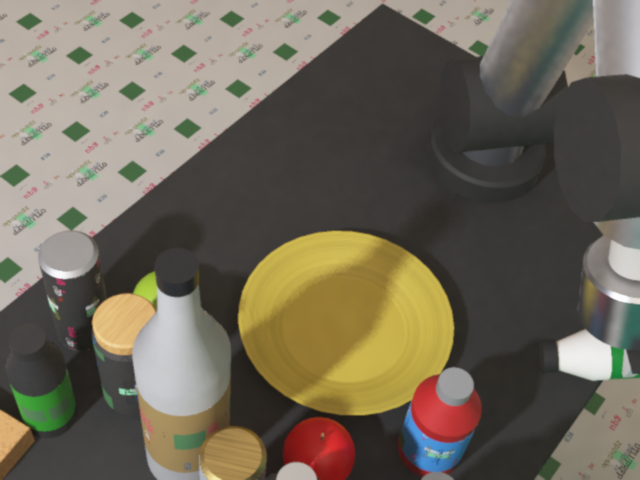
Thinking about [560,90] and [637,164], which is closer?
[637,164]

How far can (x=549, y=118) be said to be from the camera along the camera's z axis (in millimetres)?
1035

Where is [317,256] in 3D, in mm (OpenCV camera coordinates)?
(-3, 18, 1027)

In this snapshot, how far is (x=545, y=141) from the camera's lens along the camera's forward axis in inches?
41.95

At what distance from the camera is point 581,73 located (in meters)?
2.464

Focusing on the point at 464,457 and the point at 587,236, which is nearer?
the point at 464,457

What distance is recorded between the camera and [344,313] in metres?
0.999

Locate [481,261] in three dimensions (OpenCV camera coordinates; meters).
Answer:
(0.178, 0.024, 1.059)

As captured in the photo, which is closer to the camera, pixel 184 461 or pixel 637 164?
pixel 637 164

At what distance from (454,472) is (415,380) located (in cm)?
9.5

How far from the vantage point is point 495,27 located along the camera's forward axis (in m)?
2.544

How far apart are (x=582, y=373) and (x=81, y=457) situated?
0.460 metres

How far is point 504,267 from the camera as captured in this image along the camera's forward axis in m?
1.057

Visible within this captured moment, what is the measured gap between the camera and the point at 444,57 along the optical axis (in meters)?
1.253

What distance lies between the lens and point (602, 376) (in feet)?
2.787

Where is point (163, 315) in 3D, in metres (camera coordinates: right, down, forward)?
(-0.112, 0.054, 0.687)

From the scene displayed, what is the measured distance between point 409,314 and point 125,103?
4.715 feet

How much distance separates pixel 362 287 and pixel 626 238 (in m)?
0.358

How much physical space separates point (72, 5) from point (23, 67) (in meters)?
0.249

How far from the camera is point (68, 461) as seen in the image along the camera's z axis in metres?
0.883

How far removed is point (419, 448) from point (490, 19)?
1899mm

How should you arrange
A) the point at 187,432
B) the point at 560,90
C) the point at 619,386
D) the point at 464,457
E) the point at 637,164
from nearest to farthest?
the point at 637,164, the point at 187,432, the point at 464,457, the point at 560,90, the point at 619,386

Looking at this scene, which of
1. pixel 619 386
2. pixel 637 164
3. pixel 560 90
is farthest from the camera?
pixel 619 386
